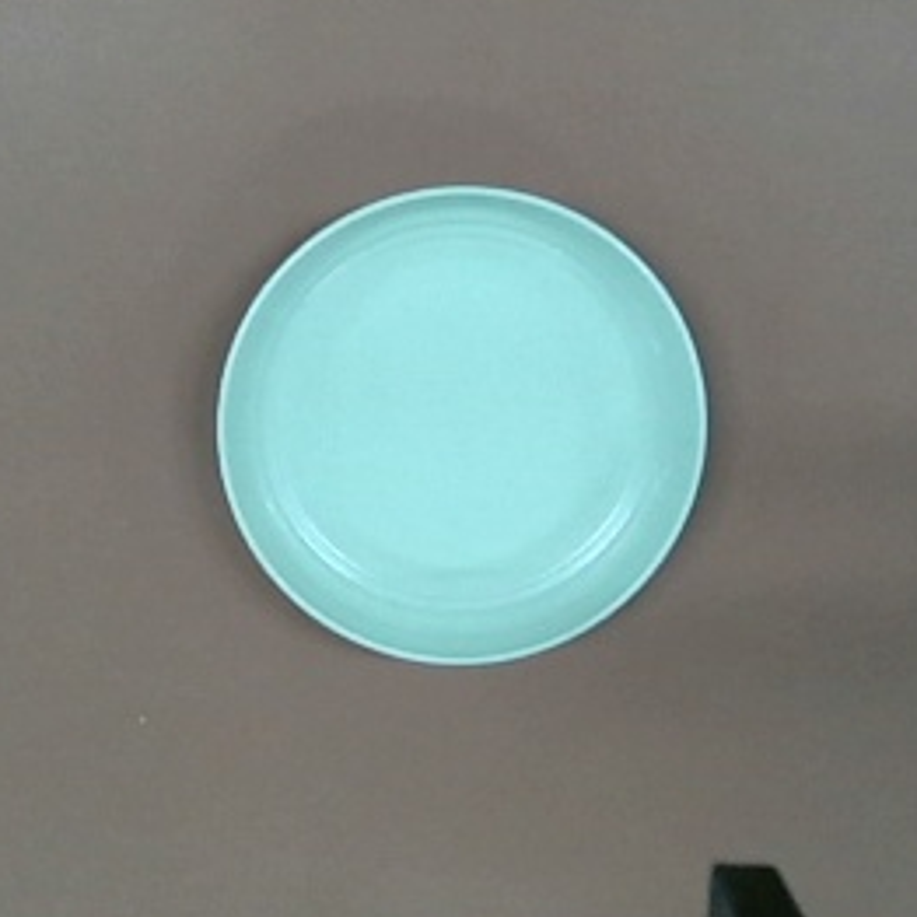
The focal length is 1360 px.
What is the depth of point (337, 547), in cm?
57.6
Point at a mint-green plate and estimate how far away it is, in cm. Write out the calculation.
Pixel: (460, 411)
Edge pixels: (218, 427), (705, 427)
Apparent size = 705 - 218 = 487 px
True size ~ 19.9 cm
Distance from the camera = focal length * true size / apparent size = 1360 * 19.9 / 487 = 55.6 cm
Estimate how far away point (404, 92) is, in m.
0.549
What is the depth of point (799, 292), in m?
0.566
